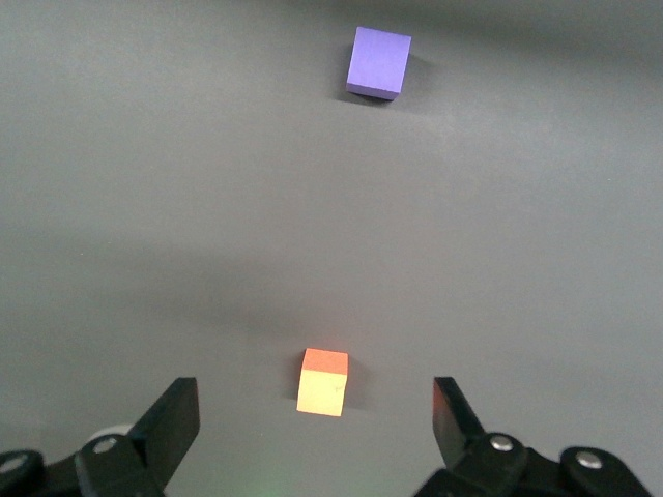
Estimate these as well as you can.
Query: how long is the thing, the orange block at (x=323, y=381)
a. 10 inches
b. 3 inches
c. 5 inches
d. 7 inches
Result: b
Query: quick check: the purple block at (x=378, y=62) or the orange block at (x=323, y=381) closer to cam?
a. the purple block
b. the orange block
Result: a
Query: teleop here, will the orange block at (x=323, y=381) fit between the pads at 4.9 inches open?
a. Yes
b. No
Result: a
